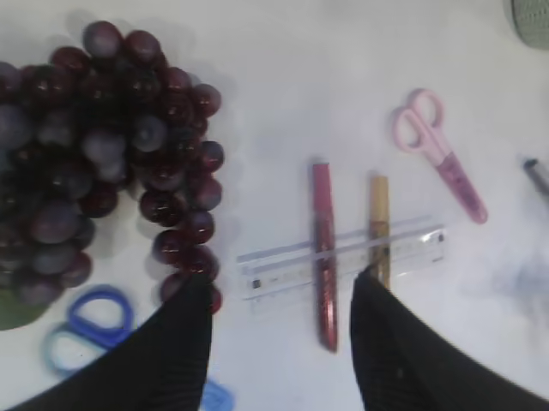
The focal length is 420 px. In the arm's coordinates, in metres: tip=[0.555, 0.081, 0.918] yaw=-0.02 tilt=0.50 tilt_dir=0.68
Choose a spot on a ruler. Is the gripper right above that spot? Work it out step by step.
Ruler: at (344, 256)
Spot straight below the gripper: (196, 240)
Error right in the picture ≈ 0.110 m
Error up in the picture ≈ -0.023 m
Picture right, in the arm's axes = (cos(yaw), sin(yaw)) = (cos(-0.02), sin(-0.02)) = (1.000, -0.020)
Picture up, in the arm's axes = (-sin(yaw), cos(yaw)) = (0.020, 1.000)
Move = error right × picture right + error up × picture up = 0.110 × (1.000, -0.020) + (-0.023) × (0.020, 1.000) = (0.110, -0.025) m
Goal = tip + move = (0.555, 0.081) + (0.110, -0.025) = (0.665, 0.056) m
Distance to move = √(0.110² + (-0.025)²) = 0.113 m
Lined up (within 0.02 m)? 0.113 ≥ 0.02, so no
